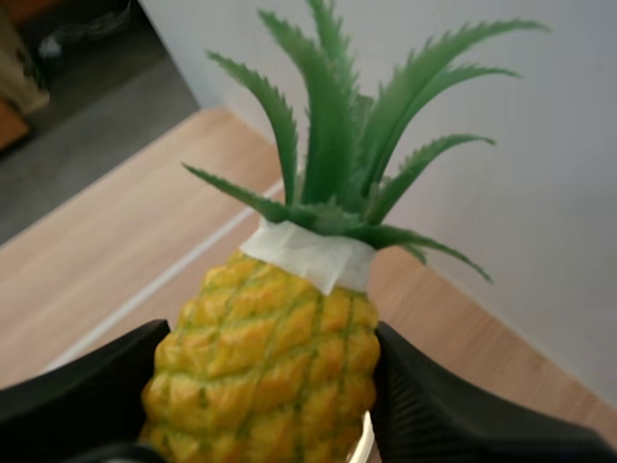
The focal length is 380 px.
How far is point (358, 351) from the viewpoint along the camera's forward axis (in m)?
0.088

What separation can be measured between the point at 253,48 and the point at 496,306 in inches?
13.74

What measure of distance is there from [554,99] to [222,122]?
0.514m

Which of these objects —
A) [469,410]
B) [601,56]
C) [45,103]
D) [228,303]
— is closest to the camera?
[469,410]

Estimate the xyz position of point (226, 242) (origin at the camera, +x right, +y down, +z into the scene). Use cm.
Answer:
(-10.6, 0.9, 46.9)

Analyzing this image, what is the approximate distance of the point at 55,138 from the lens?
5.261 feet

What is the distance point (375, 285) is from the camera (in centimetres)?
40.0

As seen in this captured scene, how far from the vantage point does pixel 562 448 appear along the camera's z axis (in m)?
0.052

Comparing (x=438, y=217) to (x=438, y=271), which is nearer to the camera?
(x=438, y=217)

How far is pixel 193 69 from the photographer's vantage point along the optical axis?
0.597 meters

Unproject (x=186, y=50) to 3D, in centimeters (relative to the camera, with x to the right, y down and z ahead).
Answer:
(-18.7, -27.8, 55.8)

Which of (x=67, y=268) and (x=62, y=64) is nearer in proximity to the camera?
(x=67, y=268)

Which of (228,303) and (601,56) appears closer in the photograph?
(228,303)

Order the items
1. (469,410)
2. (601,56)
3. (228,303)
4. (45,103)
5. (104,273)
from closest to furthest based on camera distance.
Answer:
(469,410) → (228,303) → (601,56) → (104,273) → (45,103)

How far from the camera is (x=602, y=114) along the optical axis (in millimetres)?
159

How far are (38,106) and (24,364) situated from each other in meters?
1.780

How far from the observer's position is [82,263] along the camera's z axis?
48.7 cm

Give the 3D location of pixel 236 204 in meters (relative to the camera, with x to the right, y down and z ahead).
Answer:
(-0.099, -0.042, 0.498)

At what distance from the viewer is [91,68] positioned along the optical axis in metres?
1.854

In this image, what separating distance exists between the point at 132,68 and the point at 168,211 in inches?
64.59

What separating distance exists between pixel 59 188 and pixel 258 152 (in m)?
1.273

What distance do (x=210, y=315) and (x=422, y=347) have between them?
1.035ft

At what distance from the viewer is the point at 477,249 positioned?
0.308 meters
